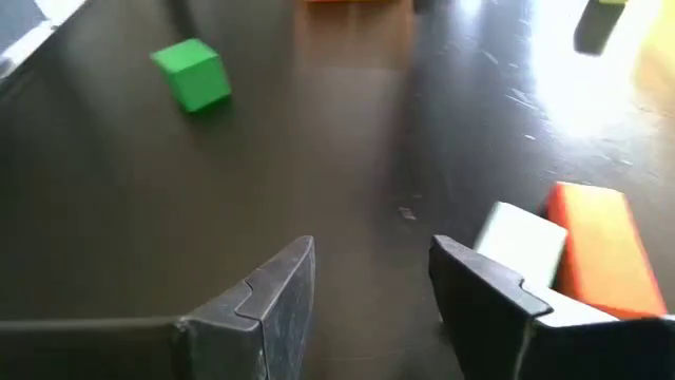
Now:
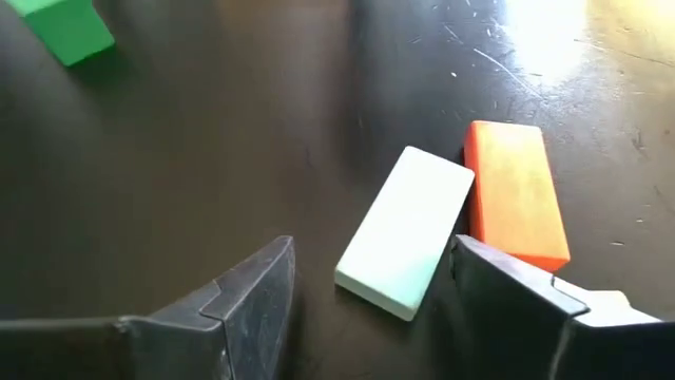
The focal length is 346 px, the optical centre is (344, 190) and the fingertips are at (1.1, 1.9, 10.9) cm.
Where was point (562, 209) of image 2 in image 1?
[653, 267]
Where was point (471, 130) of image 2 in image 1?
[557, 190]
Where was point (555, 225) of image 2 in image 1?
[648, 282]
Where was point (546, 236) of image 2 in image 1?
[641, 292]
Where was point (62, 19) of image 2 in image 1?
[197, 75]
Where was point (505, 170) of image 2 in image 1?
[595, 229]
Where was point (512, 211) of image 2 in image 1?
[604, 267]
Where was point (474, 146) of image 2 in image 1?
[561, 205]
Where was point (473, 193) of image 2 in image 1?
[566, 249]
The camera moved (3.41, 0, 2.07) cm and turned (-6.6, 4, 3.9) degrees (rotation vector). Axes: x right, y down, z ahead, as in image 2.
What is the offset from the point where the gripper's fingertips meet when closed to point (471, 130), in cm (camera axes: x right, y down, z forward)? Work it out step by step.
In image 1: (557, 190)
Lens distortion: small
Corrected for the turn = (557, 190) rotated by (6.6, -4, -3.9) degrees = (525, 137)
Parallax in x = 525 − 471 = 54 px
Pixels from centre = 525 − 344 = 181 px
Depth = (focal length × move right − pixels from centre × move ahead) ÷ parallax = (346 × 3.41 − 181 × 2.07) ÷ 54 = (1179.86 − 374.67) ÷ 54 = 805.19 ÷ 54 = 14.9 cm
Right of the camera = (x − centre x) × depth ÷ focal length = (471 − 344) × 14.9 ÷ 346 = 5.5 cm
Down from the camera = (y − centre y) × depth ÷ focal length = (130 − 190) × 14.9 ÷ 346 = -2.6 cm
Offset = (right, down, depth) − fingertips = (5.5, -2.6, 14.9) − (1.1, 1.9, 10.9) = (4.4, -4.5, 4.0) cm
Would closing now pinch that exact spot? no
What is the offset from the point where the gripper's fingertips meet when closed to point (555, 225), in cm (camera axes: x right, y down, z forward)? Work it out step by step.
In image 1: (648, 282)
Lens distortion: small
Corrected for the turn = (648, 282) rotated by (6.6, -4, -3.9) degrees = (606, 218)
Parallax in x = 606 − 555 = 51 px
Pixels from centre = 606 − 344 = 262 px
Depth = (focal length × move right − pixels from centre × move ahead) ÷ parallax = (346 × 3.41 − 262 × 2.07) ÷ 51 = (1179.86 − 542.34) ÷ 51 = 637.52 ÷ 51 = 12.5 cm
Right of the camera = (x − centre x) × depth ÷ focal length = (555 − 344) × 12.5 ÷ 346 = 7.6 cm
Down from the camera = (y − centre y) × depth ÷ focal length = (225 − 190) × 12.5 ÷ 346 = 1.3 cm
Offset = (right, down, depth) − fingertips = (7.6, 1.3, 12.5) − (1.1, 1.9, 10.9) = (6.5, -0.6, 1.6) cm
Would closing now pinch that exact spot? no
